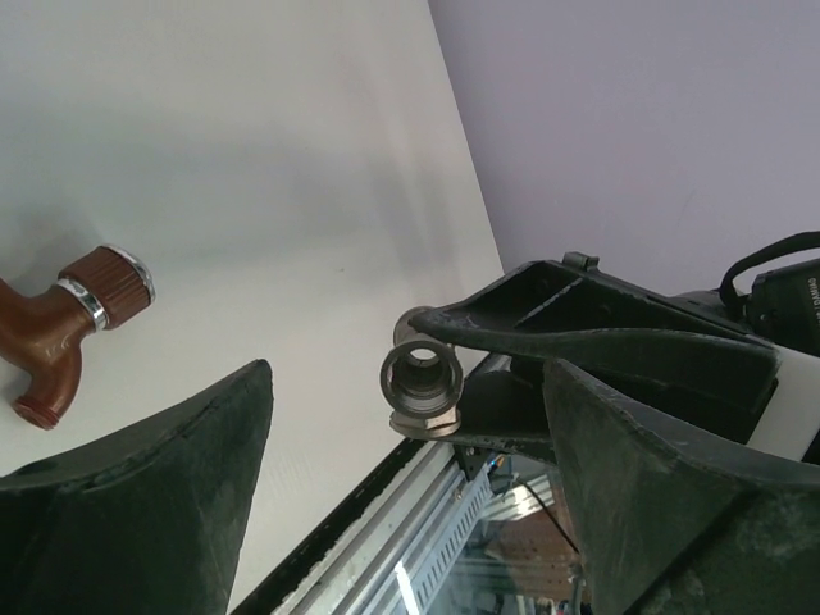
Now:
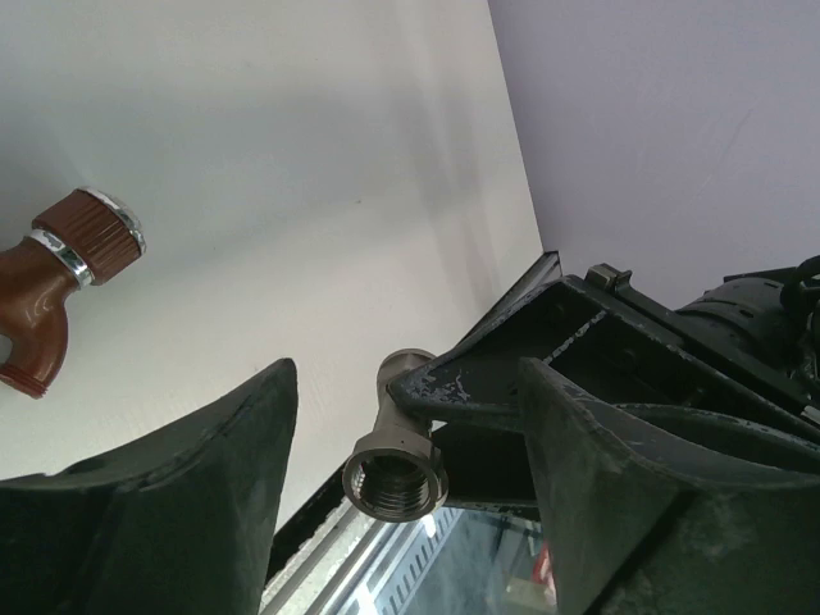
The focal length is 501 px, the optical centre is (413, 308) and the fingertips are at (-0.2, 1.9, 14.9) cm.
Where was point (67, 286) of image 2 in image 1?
[85, 328]
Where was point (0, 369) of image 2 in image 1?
[20, 400]
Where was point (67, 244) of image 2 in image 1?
[89, 290]
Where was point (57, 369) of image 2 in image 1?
[69, 403]
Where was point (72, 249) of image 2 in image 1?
[93, 294]
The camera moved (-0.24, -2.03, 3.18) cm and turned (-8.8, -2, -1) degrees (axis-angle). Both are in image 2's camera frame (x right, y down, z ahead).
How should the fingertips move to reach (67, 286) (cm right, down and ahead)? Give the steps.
Same point in image 1: (85, 328)
Lens distortion: small
With the camera's turn undone = (85, 328) rotated by (8.8, 2, 1) degrees = (108, 246)
Shift in x = 108 - 67 = 41 px
Pixels from centre = 108 - 413 = -305 px
Depth = (focal length × move right - pixels from centre × move ahead) / shift = (501 × (-0.24) - (-305) × 3.18) / 41 = (-120.24 - (-969.9)) / 41 = 849.66 / 41 = 20.7 cm
Right of the camera ≈ -14.5 cm
Down from the camera ≈ -0.9 cm
From the fingertips = (right, down, depth) - fingertips = (-14.5, -0.9, 20.7) - (-0.2, 1.9, 14.9) = (-14.3, -2.8, 5.8) cm
If I closed now, would that point be between the fingertips? no
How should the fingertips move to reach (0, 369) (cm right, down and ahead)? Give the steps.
Same point in image 1: (20, 400)
Lens distortion: small
With the camera's turn undone = (20, 400) rotated by (8.8, 2, 1) degrees = (52, 314)
Shift in y = 314 - 369 = -55 px
Pixels from centre = 314 - 308 = 6 px
Depth = (focal length × move down - pixels from centre × move ahead) / shift = (501 × (-2.03) - 6 × 3.18) / (-55) = (-1017.03 - 19.08) / (-55) = -1036.11 / (-55) = 18.8 cm
Right of the camera ≈ -15.7 cm
Down from the camera ≈ 2.3 cm
From the fingertips = (right, down, depth) - fingertips = (-15.7, 2.3, 18.8) - (-0.2, 1.9, 14.9) = (-15.5, 0.4, 3.9) cm
If I closed now, would that point be between the fingertips? no
